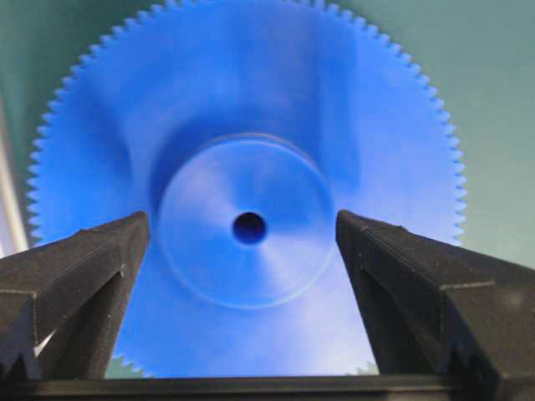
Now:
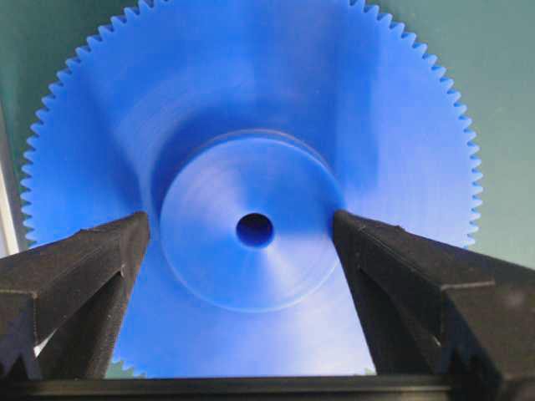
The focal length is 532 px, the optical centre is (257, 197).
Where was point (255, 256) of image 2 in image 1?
[250, 253]
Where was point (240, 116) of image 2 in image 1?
[234, 120]
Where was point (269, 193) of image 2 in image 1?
[262, 193]
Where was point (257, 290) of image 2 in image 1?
[253, 287]
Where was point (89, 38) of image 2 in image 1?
[92, 47]
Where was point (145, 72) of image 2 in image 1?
[144, 79]
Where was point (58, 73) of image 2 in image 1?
[64, 79]
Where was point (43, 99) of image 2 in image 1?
[50, 103]
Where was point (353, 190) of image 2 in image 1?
[344, 190]
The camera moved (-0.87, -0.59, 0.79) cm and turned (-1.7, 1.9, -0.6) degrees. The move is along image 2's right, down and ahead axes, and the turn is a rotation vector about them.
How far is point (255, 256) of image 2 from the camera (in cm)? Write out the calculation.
In image 1: (250, 253)
Lens distortion: small
Corrected for the turn = (250, 253) rotated by (1.7, -1.9, 0.6) degrees = (232, 237)
Disparity in x = 232 - 255 = -23 px
Pixels from centre = 232 - 257 = -25 px
Depth = (focal length × move right - pixels from centre × move ahead) / disparity = (532 × (-0.87) - (-25) × 0.79) / (-23) = (-462.84 - (-19.75)) / (-23) = -443.09 / (-23) = 19.3 cm
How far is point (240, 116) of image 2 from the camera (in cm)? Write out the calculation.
In image 1: (234, 120)
Lens distortion: small
Corrected for the turn = (234, 120) rotated by (1.7, -1.9, 0.6) degrees = (217, 103)
Disparity in x = 217 - 240 = -23 px
Pixels from centre = 217 - 257 = -40 px
Depth = (focal length × move right - pixels from centre × move ahead) / disparity = (532 × (-0.87) - (-40) × 0.79) / (-23) = (-462.84 - (-31.6)) / (-23) = -431.24 / (-23) = 18.7 cm
